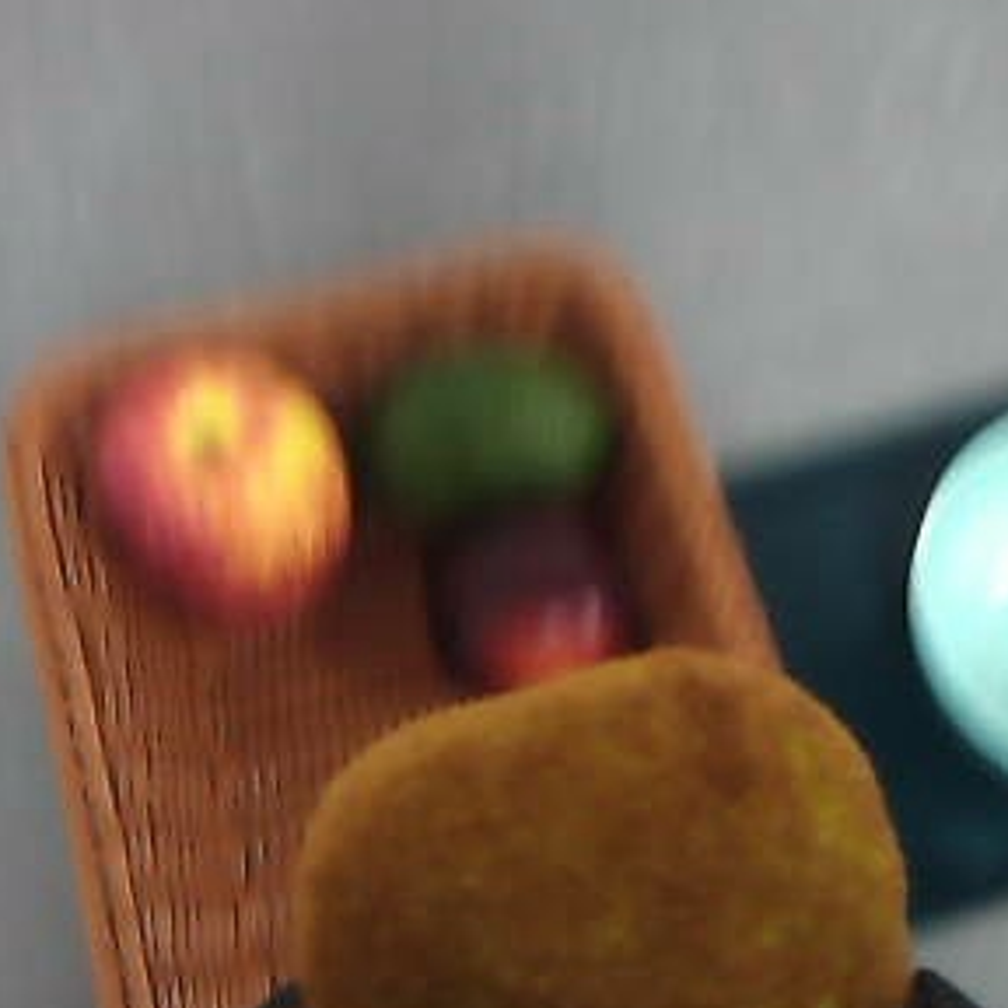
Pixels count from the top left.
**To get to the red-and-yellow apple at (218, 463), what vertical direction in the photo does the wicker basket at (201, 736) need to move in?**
Up

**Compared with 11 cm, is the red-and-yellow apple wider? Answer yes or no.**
No

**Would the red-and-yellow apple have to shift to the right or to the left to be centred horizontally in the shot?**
Right

